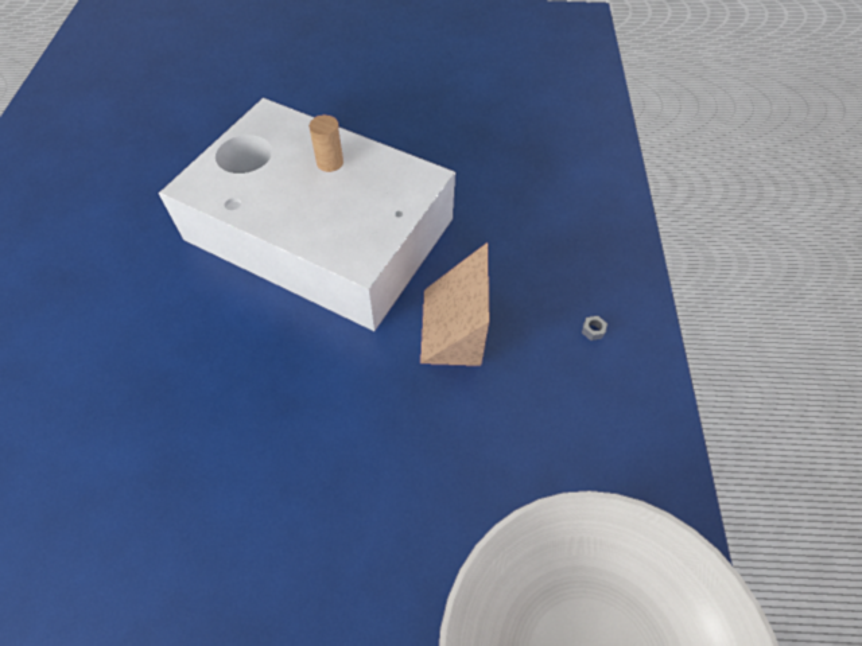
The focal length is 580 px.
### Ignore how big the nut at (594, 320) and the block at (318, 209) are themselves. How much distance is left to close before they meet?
about 0.142m

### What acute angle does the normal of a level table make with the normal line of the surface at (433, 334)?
about 54 degrees

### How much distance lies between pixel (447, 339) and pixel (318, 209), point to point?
about 0.143m

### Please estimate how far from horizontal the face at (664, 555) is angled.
about 51 degrees

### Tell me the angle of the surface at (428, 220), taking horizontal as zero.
about 89 degrees

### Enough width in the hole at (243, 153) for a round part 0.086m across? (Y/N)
N

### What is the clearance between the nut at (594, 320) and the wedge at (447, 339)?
about 0.080m

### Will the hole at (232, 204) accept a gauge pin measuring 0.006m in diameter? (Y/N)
Y

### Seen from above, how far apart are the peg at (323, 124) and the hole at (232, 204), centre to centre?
about 0.085m

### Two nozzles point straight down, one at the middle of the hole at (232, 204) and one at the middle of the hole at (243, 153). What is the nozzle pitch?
about 0.056m

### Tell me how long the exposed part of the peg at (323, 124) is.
about 0.038m

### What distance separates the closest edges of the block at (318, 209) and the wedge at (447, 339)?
about 0.016m

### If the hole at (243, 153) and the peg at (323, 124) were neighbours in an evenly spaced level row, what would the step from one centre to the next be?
about 0.073m

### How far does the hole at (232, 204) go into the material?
about 0.004m

